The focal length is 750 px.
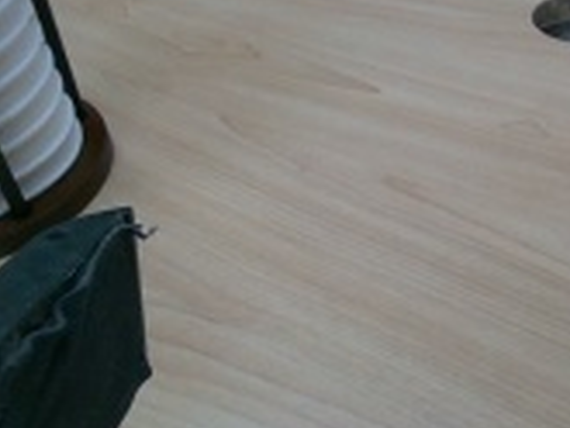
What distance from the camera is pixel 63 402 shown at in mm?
78

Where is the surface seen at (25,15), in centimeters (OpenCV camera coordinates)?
(-9.5, -7.4, 28.9)

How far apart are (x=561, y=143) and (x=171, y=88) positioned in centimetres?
18.9

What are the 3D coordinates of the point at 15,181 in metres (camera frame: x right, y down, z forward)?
(-0.102, -0.013, 0.299)

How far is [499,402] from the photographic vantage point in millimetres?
230

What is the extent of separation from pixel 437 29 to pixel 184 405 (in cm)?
23.4

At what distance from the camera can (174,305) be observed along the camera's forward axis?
279 mm

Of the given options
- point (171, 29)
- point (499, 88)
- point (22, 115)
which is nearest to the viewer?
point (22, 115)

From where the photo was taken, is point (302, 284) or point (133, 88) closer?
point (302, 284)

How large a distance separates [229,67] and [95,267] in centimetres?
31.0

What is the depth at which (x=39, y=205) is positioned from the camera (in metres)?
0.315

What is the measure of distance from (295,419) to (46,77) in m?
0.166

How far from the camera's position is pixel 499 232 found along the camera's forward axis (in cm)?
27.8

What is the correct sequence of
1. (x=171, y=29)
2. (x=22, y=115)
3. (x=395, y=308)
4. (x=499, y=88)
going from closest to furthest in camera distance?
1. (x=395, y=308)
2. (x=22, y=115)
3. (x=499, y=88)
4. (x=171, y=29)

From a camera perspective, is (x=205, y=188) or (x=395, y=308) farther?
(x=205, y=188)

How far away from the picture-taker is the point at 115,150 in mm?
348

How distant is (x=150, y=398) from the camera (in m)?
0.252

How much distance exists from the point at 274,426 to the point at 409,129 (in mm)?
150

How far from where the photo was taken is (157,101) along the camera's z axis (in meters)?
0.372

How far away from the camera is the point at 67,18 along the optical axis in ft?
1.448

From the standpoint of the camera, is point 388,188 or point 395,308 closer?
point 395,308

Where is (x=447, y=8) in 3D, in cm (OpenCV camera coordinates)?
(8.8, -11.1, 39.5)
